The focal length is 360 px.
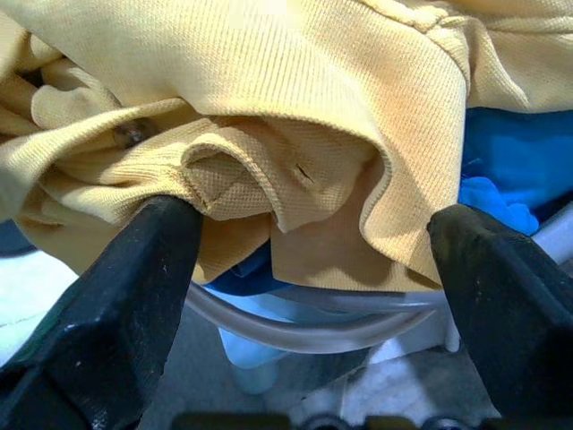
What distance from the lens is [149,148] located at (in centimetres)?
9.7

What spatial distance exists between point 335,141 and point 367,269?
0.193 ft

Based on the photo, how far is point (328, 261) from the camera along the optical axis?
130mm

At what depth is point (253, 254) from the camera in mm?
133

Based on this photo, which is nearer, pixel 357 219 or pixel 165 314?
pixel 165 314

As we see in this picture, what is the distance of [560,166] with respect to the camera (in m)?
0.137

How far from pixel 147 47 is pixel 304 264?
8.5cm

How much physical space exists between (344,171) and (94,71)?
0.076 m

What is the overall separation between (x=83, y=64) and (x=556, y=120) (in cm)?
15.9

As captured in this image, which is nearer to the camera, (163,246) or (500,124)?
(163,246)

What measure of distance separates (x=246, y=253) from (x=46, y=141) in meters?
0.067

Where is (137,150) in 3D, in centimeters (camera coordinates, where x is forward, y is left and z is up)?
(9.8, 4.0, 1.6)

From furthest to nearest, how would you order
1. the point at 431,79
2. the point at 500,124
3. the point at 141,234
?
1. the point at 500,124
2. the point at 431,79
3. the point at 141,234

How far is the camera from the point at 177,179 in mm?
89

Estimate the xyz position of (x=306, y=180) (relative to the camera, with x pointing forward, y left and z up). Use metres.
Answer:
(0.097, -0.006, 0.008)

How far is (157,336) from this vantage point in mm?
72

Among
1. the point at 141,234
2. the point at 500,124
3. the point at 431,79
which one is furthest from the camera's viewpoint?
the point at 500,124

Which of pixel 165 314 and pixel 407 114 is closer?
pixel 165 314

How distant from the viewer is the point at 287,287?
0.152 m

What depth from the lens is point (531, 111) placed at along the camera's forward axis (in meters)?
0.121

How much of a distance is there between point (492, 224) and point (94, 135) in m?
0.102

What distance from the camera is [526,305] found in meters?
0.063

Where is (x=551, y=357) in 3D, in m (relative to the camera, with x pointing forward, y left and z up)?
(0.059, -0.044, -0.025)
